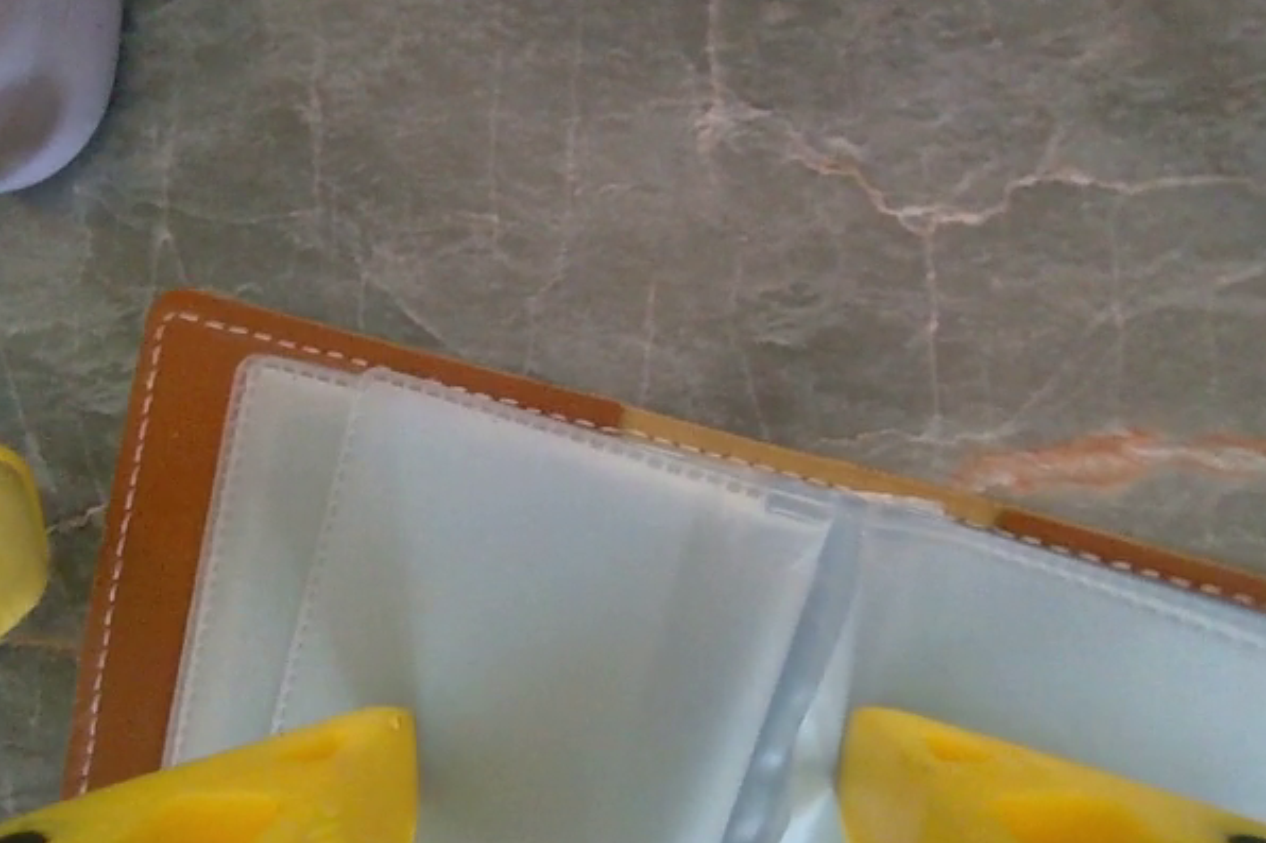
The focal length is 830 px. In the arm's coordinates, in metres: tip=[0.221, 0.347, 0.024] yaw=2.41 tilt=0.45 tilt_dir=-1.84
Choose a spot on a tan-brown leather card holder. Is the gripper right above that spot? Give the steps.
Tan-brown leather card holder: pixel (122, 551)
Spot straight below the gripper: (639, 734)
Gap right in the picture: about -0.073 m
Gap up in the picture: about 0.019 m
Picture right, in the arm's axes = (cos(yaw), sin(yaw)) = (cos(2.41), sin(2.41)) = (-0.744, 0.668)
Picture up, in the arm's axes = (-sin(yaw), cos(yaw)) = (-0.668, -0.744)
Move = gap right * picture right + gap up * picture up = -0.073 * (-0.744, 0.668) + 0.019 * (-0.668, -0.744) = (0.042, -0.063) m
Target = tip + move = (0.221, 0.347) + (0.042, -0.063) = (0.263, 0.284) m
Length of the move = sqrt(0.042^2 + (-0.063)^2) = 0.076 m
Lined up (within 0.02 m)? 0.076 >= 0.02, so no
